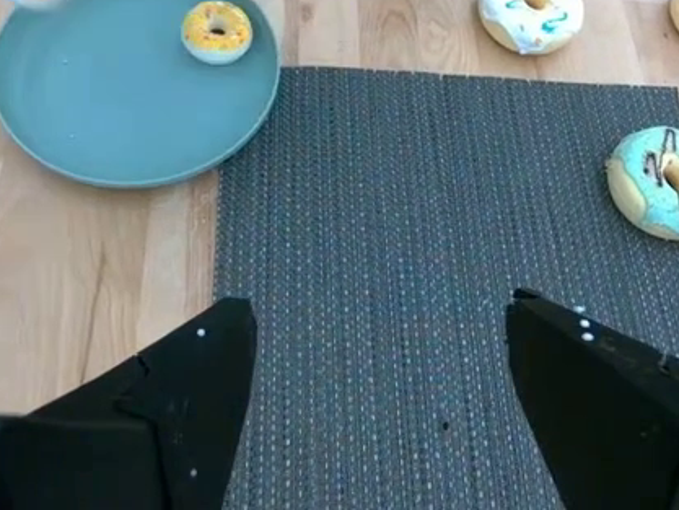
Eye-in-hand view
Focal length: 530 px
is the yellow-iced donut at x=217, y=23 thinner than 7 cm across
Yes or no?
Yes.
